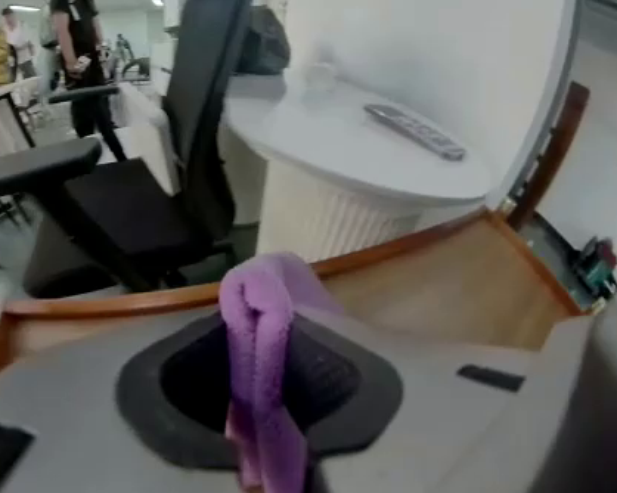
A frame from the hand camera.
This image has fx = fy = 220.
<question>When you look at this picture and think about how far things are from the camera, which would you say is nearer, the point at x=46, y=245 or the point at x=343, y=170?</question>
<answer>the point at x=343, y=170</answer>
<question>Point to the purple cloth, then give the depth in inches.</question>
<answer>x=260, y=388, 3.8 in</answer>
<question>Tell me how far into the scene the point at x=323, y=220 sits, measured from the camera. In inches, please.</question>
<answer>around 12.1 in</answer>
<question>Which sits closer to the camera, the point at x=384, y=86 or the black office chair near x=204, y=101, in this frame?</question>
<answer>the black office chair near x=204, y=101</answer>
